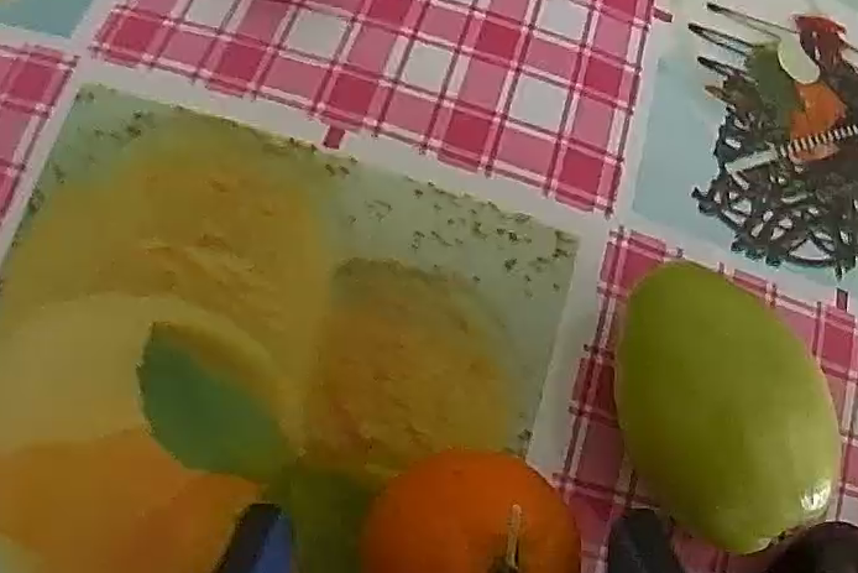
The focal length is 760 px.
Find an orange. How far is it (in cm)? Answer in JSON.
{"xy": [467, 542], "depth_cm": 11.1}
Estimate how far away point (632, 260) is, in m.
0.159
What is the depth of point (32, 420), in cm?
13.1
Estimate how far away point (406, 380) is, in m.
0.145
